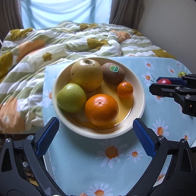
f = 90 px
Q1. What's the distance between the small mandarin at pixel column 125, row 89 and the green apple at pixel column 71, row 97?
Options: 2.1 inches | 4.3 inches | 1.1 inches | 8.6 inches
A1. 4.3 inches

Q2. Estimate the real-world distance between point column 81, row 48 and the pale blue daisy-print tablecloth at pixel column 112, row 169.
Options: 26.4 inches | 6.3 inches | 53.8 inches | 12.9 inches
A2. 26.4 inches

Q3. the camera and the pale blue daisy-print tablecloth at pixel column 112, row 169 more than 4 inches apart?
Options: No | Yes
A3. Yes

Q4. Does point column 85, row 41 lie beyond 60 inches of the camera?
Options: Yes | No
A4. No

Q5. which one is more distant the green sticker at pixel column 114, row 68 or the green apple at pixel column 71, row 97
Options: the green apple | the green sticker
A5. the green sticker

